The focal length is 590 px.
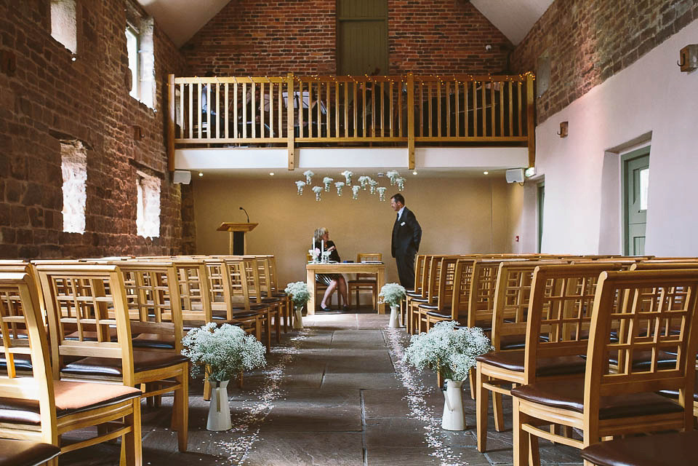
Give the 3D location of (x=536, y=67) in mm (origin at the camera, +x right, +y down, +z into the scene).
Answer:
(3147, -2781, 9945)

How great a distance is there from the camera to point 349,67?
39.5 feet

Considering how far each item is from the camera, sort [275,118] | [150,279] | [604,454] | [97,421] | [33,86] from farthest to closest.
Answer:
[275,118] > [33,86] > [150,279] > [97,421] > [604,454]

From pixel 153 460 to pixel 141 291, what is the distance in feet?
2.56

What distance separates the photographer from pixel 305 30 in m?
11.8

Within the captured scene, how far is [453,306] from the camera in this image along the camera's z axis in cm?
393

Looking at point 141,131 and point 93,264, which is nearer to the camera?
point 93,264

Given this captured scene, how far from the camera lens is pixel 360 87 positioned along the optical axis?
10695 millimetres

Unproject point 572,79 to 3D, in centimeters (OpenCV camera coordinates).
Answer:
(307, -210, 812)

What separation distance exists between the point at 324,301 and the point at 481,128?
160 inches

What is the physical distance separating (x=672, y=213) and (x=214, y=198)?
8.38 m

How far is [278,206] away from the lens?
38.2 ft

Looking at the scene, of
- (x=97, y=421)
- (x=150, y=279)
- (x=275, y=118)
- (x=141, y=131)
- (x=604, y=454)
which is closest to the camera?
(x=604, y=454)

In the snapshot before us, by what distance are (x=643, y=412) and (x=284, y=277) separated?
1010cm

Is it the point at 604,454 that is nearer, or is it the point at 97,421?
the point at 604,454

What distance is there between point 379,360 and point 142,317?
2.69 metres

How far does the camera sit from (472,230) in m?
11.7

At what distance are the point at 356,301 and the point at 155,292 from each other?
7610 millimetres

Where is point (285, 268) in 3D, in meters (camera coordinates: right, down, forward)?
(-1.25, 0.69, 11.64)

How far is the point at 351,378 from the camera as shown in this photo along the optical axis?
14.5 feet

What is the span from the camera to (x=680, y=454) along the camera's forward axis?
1.39m

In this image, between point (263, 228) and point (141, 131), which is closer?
point (141, 131)

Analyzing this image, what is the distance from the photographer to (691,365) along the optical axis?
1.81 metres
